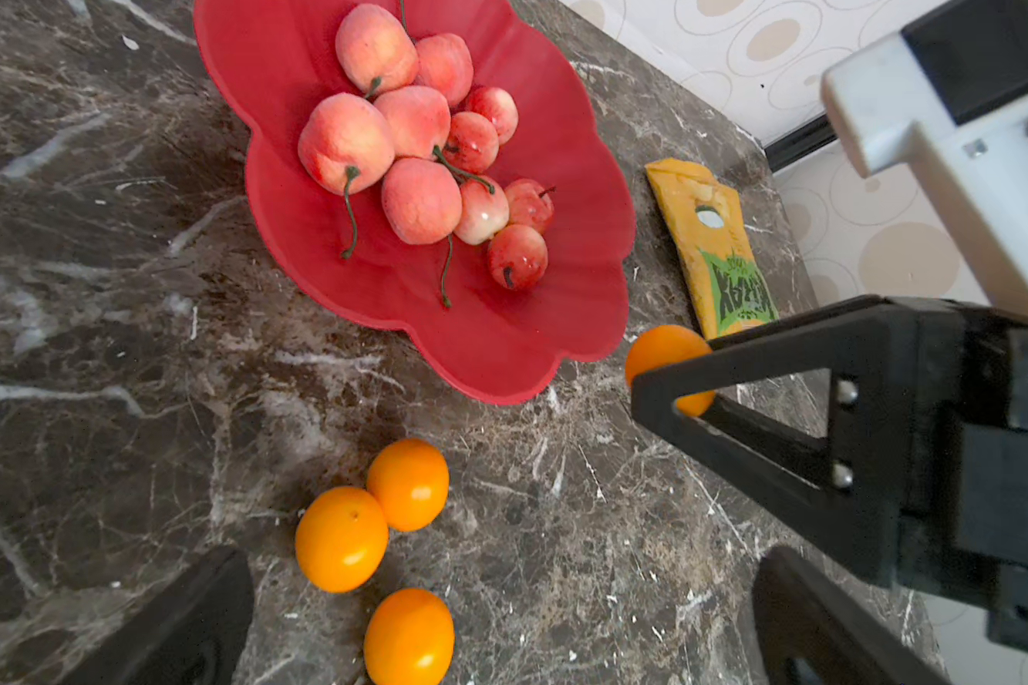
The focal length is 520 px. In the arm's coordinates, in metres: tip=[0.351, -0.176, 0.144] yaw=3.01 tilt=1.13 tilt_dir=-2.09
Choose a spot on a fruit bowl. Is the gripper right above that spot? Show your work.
Fruit bowl: at (273, 4)
Spot straight below the gripper: (264, 589)
Error right in the image: about -0.058 m
Error up in the image: about 0.208 m
Image right, in the arm's axes = (cos(yaw), sin(yaw)) = (cos(3.01), sin(3.01)) = (-0.991, 0.131)
Image up, in the arm's axes = (-sin(yaw), cos(yaw)) = (-0.131, -0.991)
Move = error right * image right + error up * image up = -0.058 * (-0.991, 0.131) + 0.208 * (-0.131, -0.991) = (0.030, -0.214) m
Goal = tip + move = (0.351, -0.176) + (0.030, -0.214) = (0.381, -0.390) m
Length of the move = sqrt(0.030^2 + (-0.214)^2) = 0.216 m
Lined up (within 0.02 m)? 0.216 >= 0.02, so no
